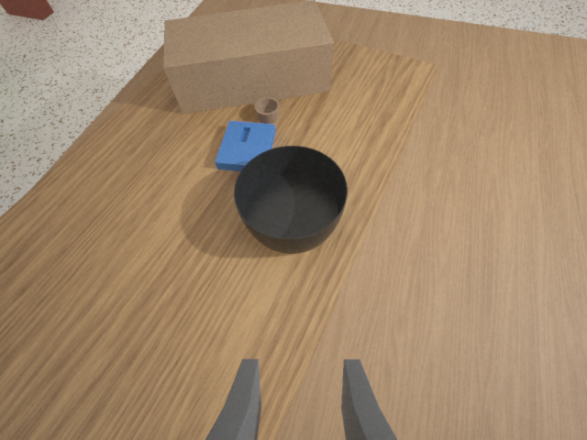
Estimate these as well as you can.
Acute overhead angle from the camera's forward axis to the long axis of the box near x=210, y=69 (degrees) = 83
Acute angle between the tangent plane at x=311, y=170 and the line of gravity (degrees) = 11
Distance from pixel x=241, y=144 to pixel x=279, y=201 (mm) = 101
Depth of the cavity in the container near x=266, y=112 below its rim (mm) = 16
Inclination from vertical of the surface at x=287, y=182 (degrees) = 90
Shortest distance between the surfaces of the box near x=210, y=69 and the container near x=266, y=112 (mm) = 15
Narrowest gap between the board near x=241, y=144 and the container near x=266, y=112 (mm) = 12
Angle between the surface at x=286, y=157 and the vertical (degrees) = 4
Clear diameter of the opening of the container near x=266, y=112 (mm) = 30
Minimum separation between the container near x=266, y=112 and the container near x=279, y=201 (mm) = 95
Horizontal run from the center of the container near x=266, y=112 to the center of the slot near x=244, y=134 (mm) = 57
